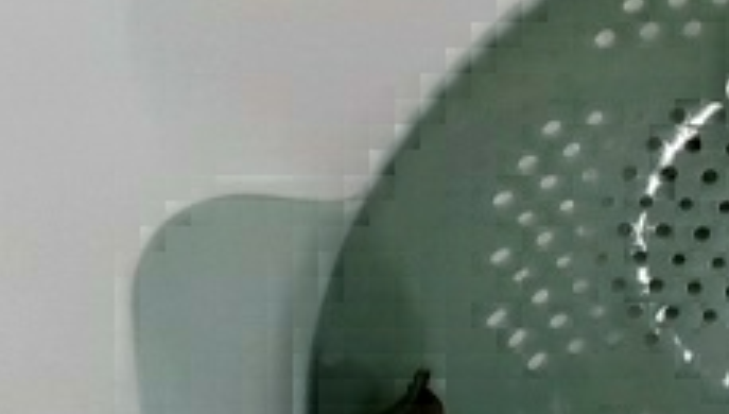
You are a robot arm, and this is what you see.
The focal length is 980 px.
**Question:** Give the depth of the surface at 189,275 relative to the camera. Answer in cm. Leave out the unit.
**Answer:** 19.3

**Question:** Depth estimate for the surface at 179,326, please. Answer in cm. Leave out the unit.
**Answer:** 19.5

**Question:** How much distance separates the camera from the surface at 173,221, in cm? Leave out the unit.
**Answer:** 19.2

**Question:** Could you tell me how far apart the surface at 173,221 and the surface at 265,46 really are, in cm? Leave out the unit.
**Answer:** 3.8

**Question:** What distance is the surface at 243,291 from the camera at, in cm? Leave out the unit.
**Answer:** 19.3

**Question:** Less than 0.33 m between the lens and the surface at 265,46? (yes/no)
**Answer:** Yes

